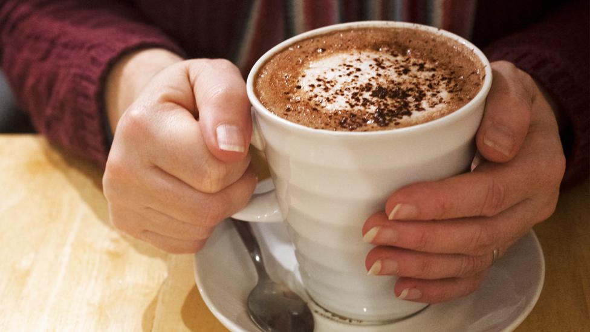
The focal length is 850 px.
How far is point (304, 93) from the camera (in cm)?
35.4
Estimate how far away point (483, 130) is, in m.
0.340
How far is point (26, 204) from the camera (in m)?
0.477
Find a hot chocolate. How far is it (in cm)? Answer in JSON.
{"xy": [369, 78], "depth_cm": 35.6}
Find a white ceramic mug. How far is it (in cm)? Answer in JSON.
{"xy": [352, 185], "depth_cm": 32.8}
